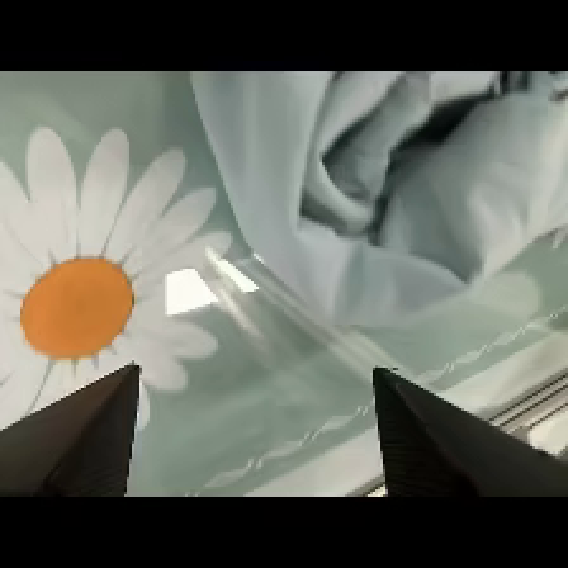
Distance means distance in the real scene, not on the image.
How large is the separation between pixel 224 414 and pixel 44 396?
85mm

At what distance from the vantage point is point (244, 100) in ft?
0.644

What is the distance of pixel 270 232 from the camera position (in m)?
0.230

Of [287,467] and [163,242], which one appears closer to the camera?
[163,242]

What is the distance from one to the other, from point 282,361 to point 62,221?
4.94 inches

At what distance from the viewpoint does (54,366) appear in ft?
0.679

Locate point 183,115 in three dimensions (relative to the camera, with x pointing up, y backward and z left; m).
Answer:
(0.058, -0.197, 0.026)

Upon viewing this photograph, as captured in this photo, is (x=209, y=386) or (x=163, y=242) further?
(x=209, y=386)

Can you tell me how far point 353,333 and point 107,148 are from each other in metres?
0.158

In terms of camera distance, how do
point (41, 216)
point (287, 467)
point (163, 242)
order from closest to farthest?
point (41, 216) < point (163, 242) < point (287, 467)

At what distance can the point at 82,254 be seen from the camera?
0.643ft

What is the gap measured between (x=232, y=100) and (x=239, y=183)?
30mm

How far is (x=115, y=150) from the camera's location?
18.8 centimetres

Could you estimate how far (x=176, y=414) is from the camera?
9.88 inches

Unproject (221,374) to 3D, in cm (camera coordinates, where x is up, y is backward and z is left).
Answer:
(-3.4, -25.7, 1.8)

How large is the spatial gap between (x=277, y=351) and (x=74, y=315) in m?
0.099

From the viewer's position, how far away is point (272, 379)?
0.277 m

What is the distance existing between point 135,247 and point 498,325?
0.263 m

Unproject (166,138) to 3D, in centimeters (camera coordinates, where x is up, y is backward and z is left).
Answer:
(5.0, -19.6, 3.2)

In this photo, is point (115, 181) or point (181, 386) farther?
point (181, 386)

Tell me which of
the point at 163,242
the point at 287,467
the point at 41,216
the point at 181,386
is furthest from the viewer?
the point at 287,467

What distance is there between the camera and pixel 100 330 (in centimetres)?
21.2

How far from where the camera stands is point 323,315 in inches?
10.91
